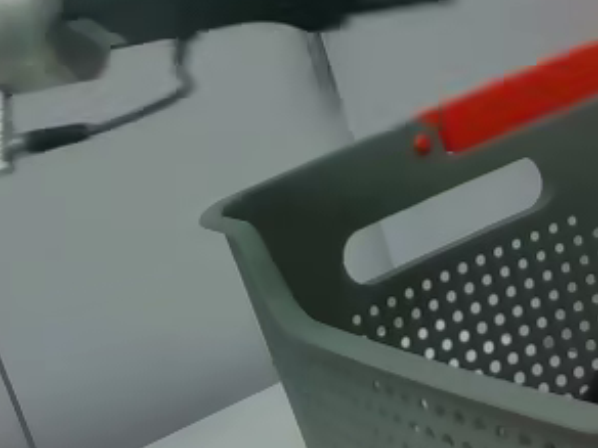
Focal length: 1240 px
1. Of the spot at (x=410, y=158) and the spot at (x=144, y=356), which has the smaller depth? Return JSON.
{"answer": "spot at (x=410, y=158)"}
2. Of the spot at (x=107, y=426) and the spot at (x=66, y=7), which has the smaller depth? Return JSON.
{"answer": "spot at (x=66, y=7)"}
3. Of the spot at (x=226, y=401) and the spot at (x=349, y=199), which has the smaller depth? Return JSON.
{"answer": "spot at (x=349, y=199)"}
